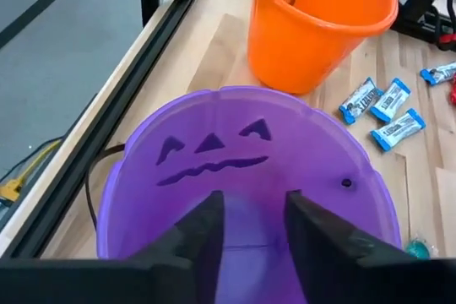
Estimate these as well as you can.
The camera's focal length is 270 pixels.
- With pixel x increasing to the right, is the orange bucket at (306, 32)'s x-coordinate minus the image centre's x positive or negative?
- positive
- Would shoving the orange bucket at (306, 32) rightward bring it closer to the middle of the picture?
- no
